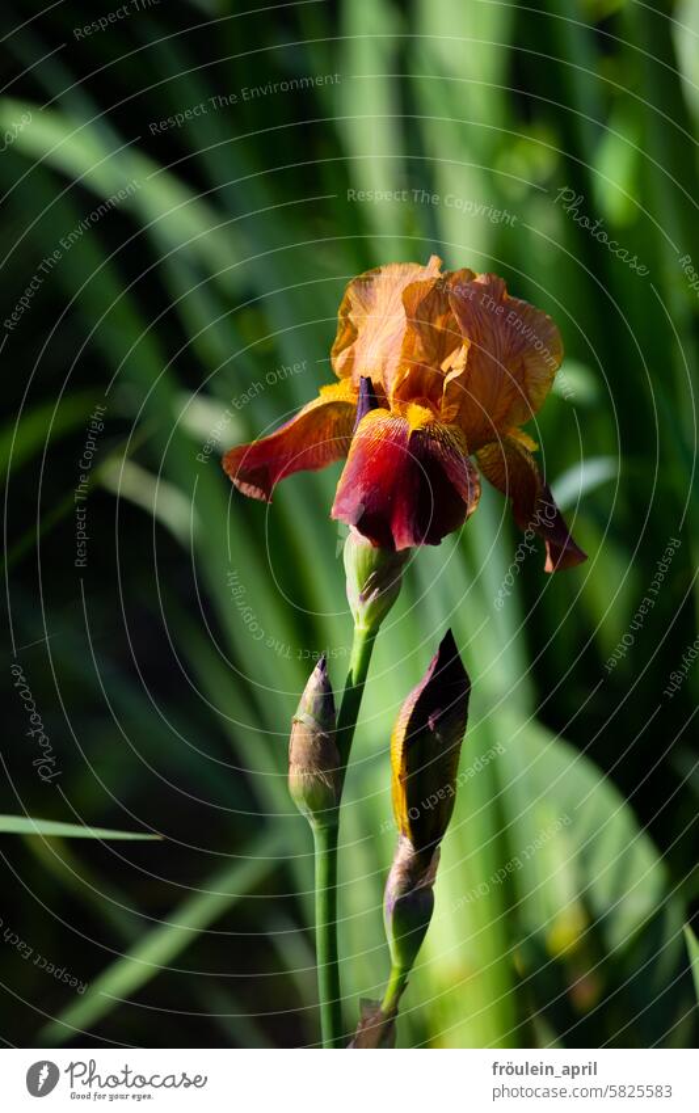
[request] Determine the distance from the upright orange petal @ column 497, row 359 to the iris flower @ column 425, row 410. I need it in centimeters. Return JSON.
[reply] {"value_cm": 2.7}
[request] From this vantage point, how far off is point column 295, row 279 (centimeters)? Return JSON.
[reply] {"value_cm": 74.5}
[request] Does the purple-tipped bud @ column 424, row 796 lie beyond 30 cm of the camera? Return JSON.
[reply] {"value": true}
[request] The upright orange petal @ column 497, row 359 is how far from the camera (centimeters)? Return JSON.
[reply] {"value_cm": 50.9}
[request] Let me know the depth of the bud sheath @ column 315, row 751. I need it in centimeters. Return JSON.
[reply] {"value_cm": 48.1}
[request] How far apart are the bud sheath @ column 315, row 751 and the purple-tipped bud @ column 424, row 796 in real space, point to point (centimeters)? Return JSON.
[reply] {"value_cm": 3.5}
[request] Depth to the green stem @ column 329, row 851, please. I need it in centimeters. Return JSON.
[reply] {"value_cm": 48.4}
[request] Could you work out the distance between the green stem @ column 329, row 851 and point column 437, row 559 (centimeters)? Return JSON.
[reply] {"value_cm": 23.5}
